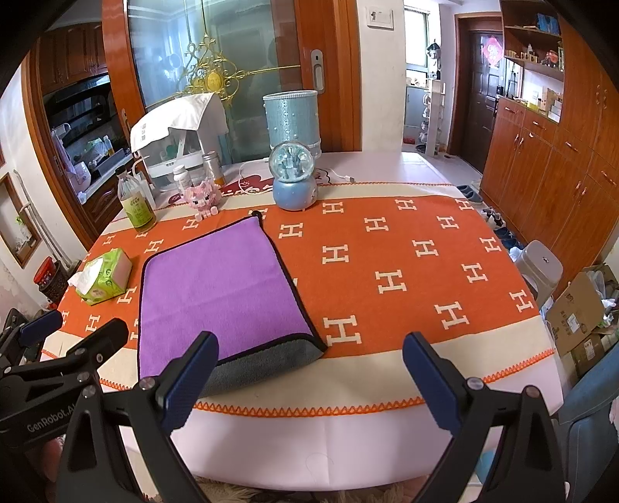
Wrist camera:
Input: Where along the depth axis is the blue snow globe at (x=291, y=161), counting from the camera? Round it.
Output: 46 centimeters.
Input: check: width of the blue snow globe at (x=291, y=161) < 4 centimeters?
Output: No
